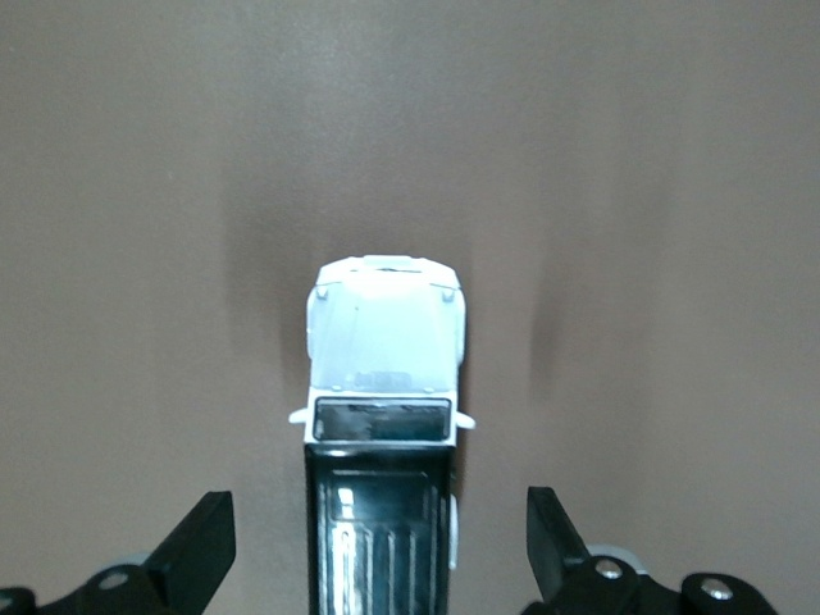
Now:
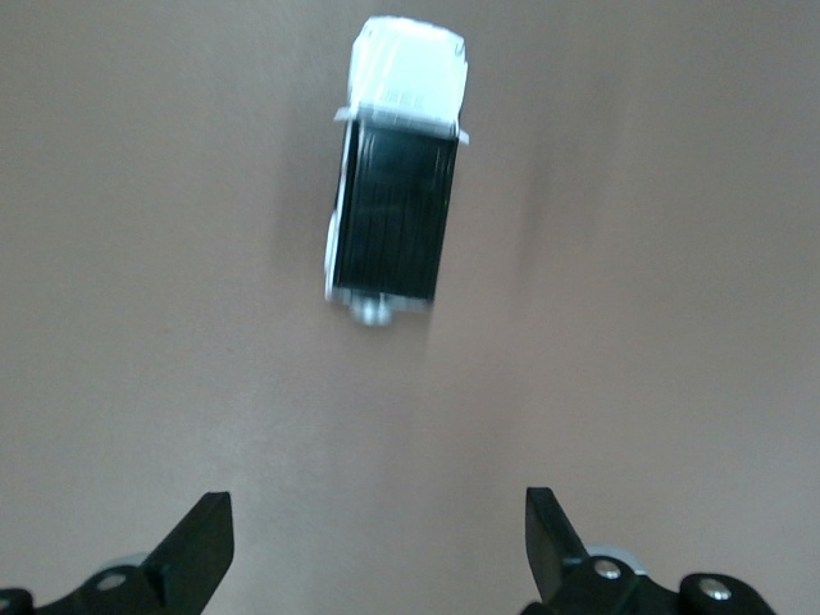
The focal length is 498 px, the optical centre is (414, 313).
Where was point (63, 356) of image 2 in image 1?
out of view
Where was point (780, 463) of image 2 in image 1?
out of view
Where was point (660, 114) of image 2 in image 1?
[720, 475]
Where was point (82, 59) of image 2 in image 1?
[28, 530]
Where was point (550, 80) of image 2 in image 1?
[568, 462]
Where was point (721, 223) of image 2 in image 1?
out of view
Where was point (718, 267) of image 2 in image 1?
out of view
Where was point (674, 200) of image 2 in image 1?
[751, 567]
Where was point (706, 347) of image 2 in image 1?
out of view
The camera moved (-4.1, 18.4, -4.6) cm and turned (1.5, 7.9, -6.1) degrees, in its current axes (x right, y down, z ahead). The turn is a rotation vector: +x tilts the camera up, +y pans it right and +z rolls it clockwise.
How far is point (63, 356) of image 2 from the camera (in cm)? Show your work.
Same point in image 1: out of view, so can't triangulate
Estimated depth ≈ 23.5 cm
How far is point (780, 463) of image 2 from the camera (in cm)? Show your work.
Same point in image 1: out of view, so can't triangulate
Estimated depth ≈ 30.1 cm
